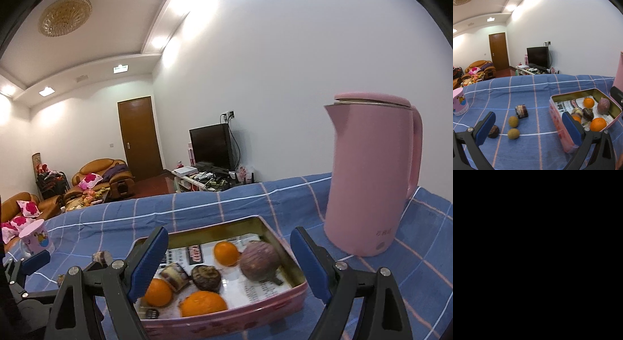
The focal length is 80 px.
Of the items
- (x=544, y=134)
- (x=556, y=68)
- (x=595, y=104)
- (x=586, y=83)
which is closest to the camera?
(x=544, y=134)

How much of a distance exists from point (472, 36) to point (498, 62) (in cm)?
215.7

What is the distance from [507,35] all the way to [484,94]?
4.446m

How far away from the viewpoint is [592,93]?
0.859ft

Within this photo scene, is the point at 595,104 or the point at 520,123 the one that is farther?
the point at 595,104

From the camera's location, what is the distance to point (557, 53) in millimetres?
1427

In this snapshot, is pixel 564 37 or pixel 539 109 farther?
pixel 564 37

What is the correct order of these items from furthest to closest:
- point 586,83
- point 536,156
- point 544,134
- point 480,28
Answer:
point 480,28, point 586,83, point 544,134, point 536,156

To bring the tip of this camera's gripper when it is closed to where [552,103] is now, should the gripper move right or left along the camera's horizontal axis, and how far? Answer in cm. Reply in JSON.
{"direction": "right", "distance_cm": 5.2}

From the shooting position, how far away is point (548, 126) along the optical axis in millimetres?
179

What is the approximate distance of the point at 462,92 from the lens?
20.2cm

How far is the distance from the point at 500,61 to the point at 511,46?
104.8 cm

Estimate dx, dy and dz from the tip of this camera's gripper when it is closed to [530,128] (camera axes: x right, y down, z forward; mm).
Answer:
(-2, 63, 45)

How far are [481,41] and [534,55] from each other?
3.232 meters

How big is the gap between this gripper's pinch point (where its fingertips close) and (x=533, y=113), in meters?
0.100

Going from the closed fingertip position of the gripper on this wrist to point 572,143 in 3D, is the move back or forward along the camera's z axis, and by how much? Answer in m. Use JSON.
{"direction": "back", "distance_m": 0.032}

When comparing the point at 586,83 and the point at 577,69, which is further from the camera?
the point at 577,69

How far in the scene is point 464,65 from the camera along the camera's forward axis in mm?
2592

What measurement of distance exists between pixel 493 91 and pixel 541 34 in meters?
1.792

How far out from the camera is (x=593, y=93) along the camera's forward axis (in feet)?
0.856

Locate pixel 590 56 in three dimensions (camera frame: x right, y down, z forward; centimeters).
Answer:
(75.2, -41.5, 90.5)

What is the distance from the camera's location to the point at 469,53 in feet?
8.545

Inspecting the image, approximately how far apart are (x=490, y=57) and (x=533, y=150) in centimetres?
431.9

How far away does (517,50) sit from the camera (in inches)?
115.76

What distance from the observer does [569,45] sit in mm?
1141

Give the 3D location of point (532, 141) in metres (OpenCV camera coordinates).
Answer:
(-0.008, 0.120, 0.139)

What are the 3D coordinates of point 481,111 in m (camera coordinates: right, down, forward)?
(-0.189, 0.089, 0.211)
